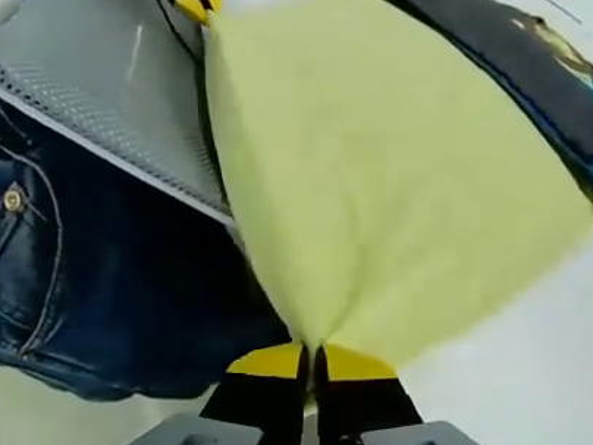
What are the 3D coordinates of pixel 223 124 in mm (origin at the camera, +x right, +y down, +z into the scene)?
(-44, -59, 178)

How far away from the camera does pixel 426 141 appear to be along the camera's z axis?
178mm

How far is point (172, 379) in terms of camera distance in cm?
22.4

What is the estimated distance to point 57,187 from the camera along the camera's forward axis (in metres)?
0.136

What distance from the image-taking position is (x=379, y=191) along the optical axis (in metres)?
0.163

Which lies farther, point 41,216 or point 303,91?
point 303,91

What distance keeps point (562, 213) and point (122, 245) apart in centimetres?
27.8

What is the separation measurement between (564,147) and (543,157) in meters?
0.029

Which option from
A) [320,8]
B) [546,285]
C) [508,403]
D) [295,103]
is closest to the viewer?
[508,403]

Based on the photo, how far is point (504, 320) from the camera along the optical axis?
0.416ft

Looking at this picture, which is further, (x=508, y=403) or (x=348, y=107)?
(x=348, y=107)

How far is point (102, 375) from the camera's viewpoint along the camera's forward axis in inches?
6.62

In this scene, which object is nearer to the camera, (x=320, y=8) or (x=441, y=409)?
(x=441, y=409)

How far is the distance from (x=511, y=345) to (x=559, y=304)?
4.2 cm

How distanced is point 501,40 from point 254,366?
0.350 meters

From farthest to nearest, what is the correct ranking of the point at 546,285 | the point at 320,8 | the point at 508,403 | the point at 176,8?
the point at 320,8
the point at 176,8
the point at 546,285
the point at 508,403

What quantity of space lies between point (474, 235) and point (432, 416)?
0.095 meters

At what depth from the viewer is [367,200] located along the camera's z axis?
161 millimetres

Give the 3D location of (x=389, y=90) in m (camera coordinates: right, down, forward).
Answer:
(0.067, -0.094, 0.202)

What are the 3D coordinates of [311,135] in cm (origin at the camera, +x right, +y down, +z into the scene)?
(0.9, -5.2, 18.1)

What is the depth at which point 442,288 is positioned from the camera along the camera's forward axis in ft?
0.444

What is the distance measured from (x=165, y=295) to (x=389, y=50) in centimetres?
26.0

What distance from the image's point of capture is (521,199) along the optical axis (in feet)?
0.495
